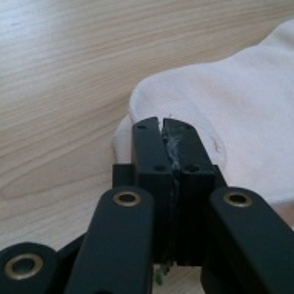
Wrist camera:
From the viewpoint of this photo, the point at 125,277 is 2.1 in away.
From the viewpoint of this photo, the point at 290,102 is 6.5 in away.
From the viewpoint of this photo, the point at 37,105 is 5.8 in away.
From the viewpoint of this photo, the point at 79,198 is 4.9 in away.
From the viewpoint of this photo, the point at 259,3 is 9.2 in away.
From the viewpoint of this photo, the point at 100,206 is 2.8 in away.
